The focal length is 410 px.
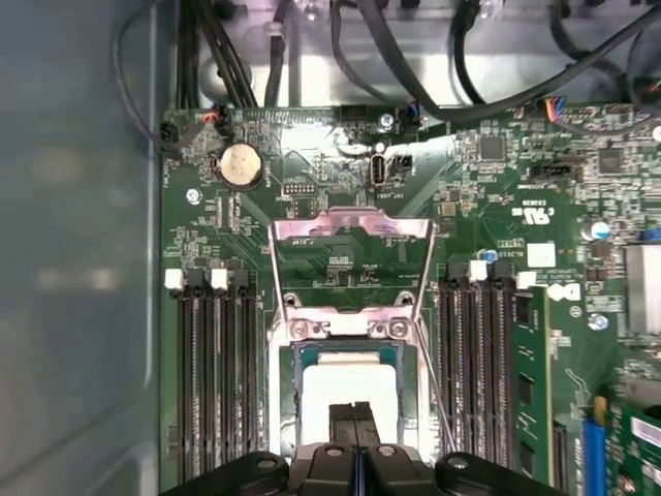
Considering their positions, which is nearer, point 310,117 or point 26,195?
point 26,195

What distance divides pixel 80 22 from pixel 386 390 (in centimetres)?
18.8

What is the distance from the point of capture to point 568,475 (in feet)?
0.628

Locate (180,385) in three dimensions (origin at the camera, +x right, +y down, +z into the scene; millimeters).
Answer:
(-70, 63, 193)

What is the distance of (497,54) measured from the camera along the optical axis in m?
0.216

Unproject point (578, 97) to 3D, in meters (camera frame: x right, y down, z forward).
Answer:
(0.132, -0.081, 0.213)

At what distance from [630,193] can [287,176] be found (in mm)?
169

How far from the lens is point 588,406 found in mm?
194

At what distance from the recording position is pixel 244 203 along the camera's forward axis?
0.200m

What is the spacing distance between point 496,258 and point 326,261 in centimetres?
7.9

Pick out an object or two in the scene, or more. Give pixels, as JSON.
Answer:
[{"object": "cpu cover", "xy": [349, 220]}]

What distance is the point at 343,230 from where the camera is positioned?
19.4 cm

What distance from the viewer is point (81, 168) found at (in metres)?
0.141

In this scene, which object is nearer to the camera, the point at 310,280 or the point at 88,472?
the point at 88,472

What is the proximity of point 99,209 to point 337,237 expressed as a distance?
3.95 inches

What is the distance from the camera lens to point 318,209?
0.200 m

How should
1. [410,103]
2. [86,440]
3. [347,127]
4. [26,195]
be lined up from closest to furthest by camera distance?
[26,195] → [86,440] → [410,103] → [347,127]

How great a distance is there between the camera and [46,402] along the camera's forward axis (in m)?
0.122
